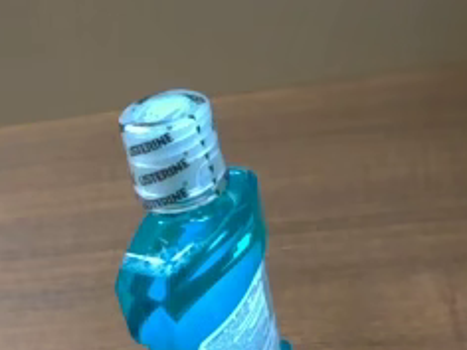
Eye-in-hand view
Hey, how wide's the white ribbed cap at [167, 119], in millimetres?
About 29 mm, judging by the image.

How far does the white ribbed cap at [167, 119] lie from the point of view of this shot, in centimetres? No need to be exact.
Approximately 21 cm.

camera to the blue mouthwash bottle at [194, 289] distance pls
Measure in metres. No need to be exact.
It's 0.21 m away.

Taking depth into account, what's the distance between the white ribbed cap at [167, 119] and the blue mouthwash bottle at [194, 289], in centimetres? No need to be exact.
Somewhere around 6 cm.

